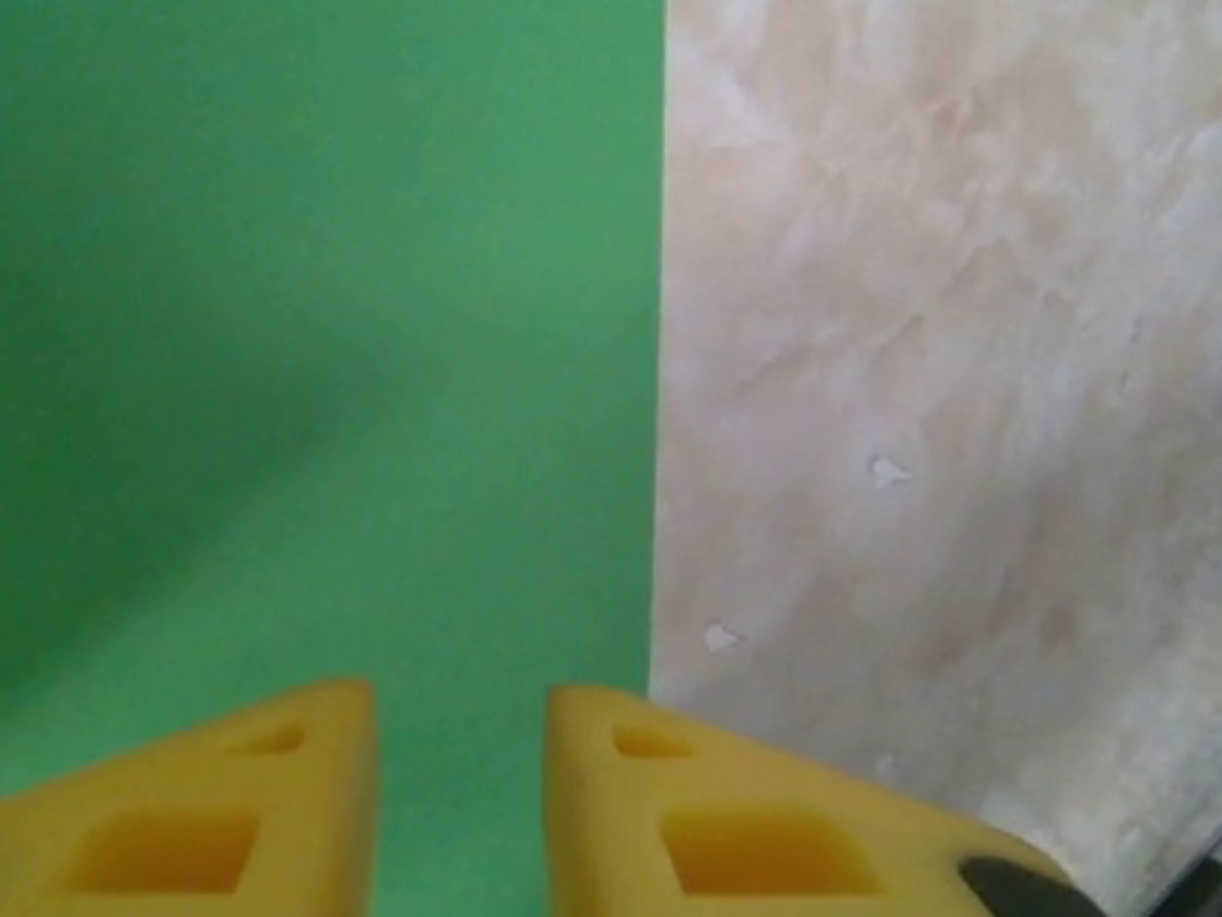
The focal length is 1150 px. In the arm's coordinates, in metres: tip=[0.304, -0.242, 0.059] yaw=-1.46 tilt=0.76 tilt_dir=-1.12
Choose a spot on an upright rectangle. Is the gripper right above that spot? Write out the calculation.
Upright rectangle: at (268, 372)
Spot straight below the gripper: (235, 593)
Gap right in the picture ≈ 0.005 m
Gap up in the picture ≈ 0.023 m
Picture right, in the arm's axes = (cos(yaw), sin(yaw)) = (cos(-1.46), sin(-1.46)) = (0.111, -0.994)
Picture up, in the arm's axes = (-sin(yaw), cos(yaw)) = (0.994, 0.111)
Move = gap right · picture right + gap up · picture up = 0.005 · (0.111, -0.994) + 0.023 · (0.994, 0.111) = (0.023, -0.002) m
New position = tip + move = (0.304, -0.242) + (0.023, -0.002) = (0.327, -0.244) m
Length of the move = √(0.023² + (-0.002)²) = 0.023 m
Lined up (within 0.02 m)? 0.023 ≥ 0.02, so no
